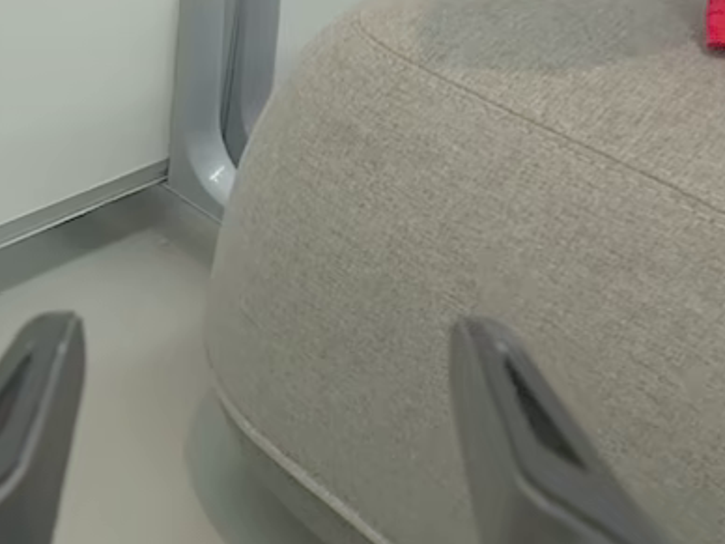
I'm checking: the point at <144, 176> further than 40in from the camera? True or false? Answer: False
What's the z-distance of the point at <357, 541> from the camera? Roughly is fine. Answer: 18in
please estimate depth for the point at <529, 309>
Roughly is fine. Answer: 14in
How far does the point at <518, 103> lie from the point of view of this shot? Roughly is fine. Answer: 14in
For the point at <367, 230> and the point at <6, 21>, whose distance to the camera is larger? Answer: The point at <6, 21>
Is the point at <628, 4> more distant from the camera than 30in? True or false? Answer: False
